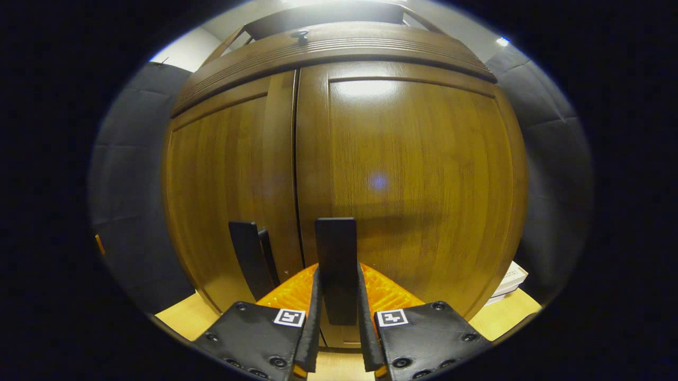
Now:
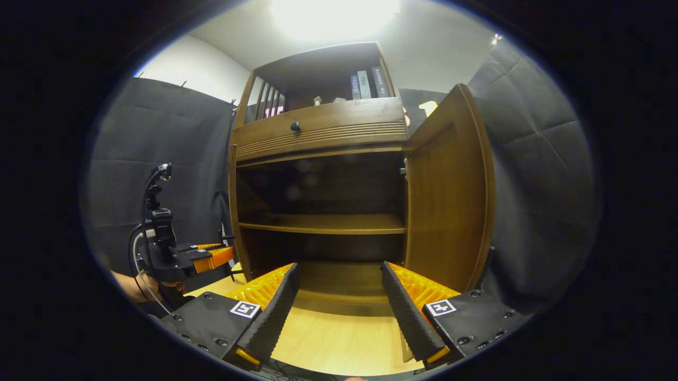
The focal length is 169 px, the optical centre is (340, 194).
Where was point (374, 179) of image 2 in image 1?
hidden
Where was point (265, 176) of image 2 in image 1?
hidden
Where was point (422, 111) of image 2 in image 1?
hidden
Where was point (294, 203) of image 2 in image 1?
hidden
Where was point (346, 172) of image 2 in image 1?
hidden
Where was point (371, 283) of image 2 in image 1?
hidden
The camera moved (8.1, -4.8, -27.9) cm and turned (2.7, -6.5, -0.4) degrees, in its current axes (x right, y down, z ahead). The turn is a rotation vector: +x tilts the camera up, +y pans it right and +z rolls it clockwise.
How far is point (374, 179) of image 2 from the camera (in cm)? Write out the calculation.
Same point in image 1: hidden, so can't triangulate
Depth ≈ 75.2 cm
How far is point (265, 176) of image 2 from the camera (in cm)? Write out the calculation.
Same point in image 1: hidden, so can't triangulate
Depth ≈ 69.1 cm
